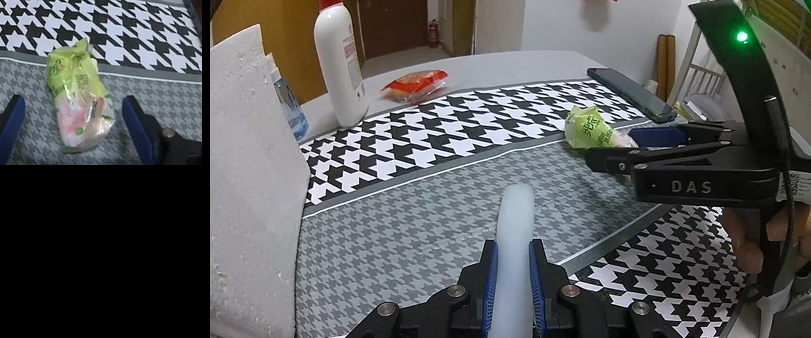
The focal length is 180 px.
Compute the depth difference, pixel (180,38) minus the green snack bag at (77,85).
7.9 cm
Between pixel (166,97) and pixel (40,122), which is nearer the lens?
pixel (40,122)
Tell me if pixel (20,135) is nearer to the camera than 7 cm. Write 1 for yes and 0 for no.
0
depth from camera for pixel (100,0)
22.0 cm
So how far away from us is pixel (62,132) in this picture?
10.9 cm
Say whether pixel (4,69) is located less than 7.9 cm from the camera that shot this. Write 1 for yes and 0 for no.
0
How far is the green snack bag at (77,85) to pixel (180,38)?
14.8 cm
